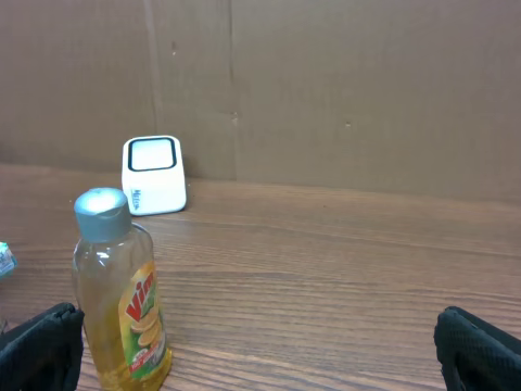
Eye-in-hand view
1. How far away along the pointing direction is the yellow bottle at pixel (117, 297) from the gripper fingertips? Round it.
11 centimetres.
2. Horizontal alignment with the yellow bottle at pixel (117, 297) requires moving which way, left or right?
Left.
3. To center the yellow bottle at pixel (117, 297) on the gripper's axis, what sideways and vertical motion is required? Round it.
Left 10 centimetres; down 8 centimetres.
